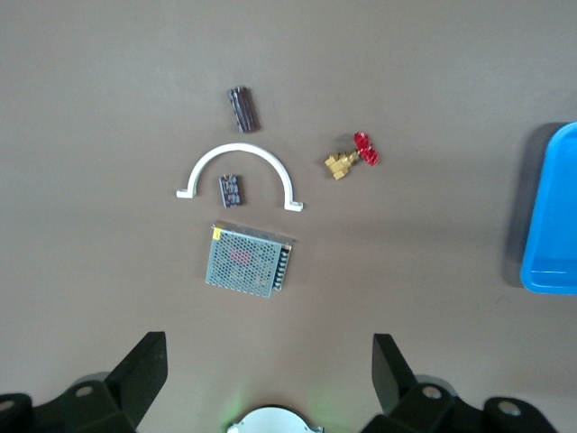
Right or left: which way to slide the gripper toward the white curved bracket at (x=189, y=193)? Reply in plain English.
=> The lateral correction needed for the white curved bracket at (x=189, y=193) is to the left.
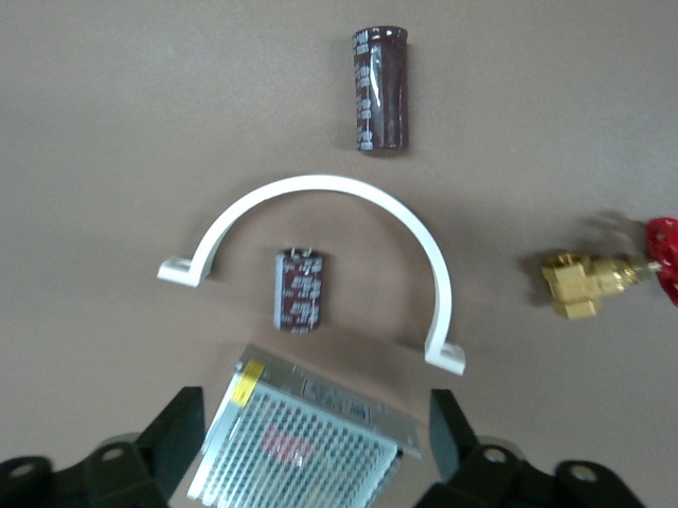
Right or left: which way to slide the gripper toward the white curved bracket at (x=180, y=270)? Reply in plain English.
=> The lateral correction needed for the white curved bracket at (x=180, y=270) is to the left.
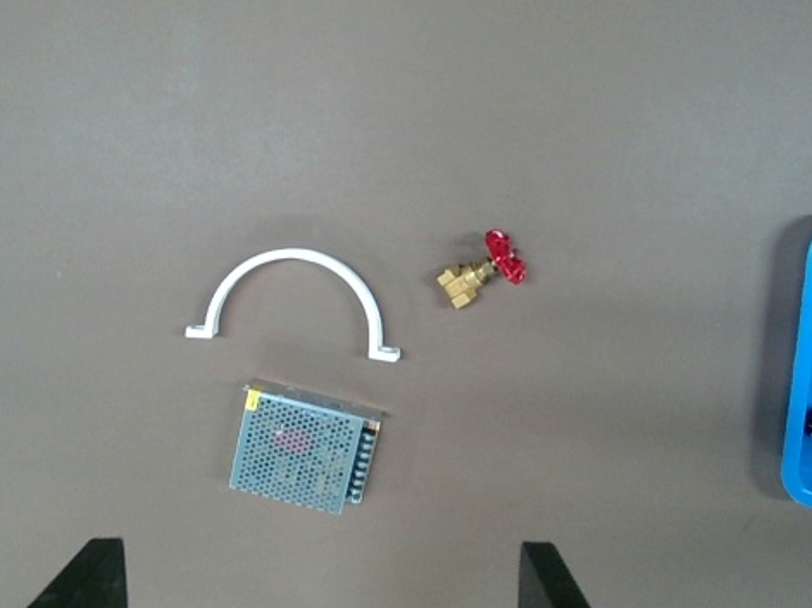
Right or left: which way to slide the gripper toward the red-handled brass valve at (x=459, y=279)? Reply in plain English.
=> The lateral correction needed for the red-handled brass valve at (x=459, y=279) is to the right.
